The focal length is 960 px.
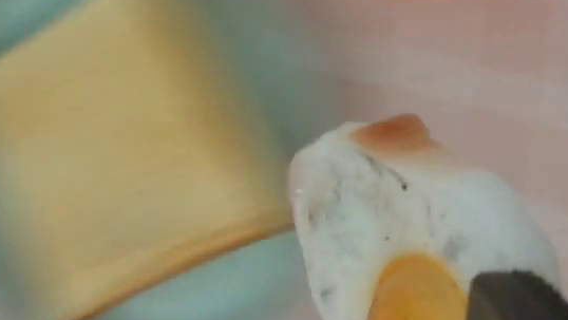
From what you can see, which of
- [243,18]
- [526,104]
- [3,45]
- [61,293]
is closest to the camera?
[526,104]

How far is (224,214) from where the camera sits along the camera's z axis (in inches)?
13.64

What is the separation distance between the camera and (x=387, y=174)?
0.154 meters

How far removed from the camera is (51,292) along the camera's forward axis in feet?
1.269

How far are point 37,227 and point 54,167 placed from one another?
2.7 cm

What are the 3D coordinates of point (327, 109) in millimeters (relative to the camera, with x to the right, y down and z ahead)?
(16, -18, 350)

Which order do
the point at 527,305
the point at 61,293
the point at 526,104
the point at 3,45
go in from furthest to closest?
the point at 3,45 > the point at 61,293 > the point at 526,104 > the point at 527,305

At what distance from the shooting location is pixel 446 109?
33.1 centimetres

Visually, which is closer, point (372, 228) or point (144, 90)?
point (372, 228)

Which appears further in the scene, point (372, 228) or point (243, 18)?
point (243, 18)

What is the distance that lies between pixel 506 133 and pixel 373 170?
175 mm

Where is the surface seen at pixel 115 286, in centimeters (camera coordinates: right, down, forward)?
(-6.5, 4.9, 37.0)

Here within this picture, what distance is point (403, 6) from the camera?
0.337 m

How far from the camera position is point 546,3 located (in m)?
0.317

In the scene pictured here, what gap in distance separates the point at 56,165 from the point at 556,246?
190mm

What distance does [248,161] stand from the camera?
1.129ft

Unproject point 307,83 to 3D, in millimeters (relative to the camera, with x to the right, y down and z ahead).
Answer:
(9, -28, 351)

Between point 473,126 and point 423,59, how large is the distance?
0.093 ft

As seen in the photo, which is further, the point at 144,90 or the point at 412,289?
the point at 144,90

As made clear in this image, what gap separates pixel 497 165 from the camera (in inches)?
12.78

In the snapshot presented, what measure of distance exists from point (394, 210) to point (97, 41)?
243 mm

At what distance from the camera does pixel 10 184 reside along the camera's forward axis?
398mm

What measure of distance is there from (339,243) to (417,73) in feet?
0.587
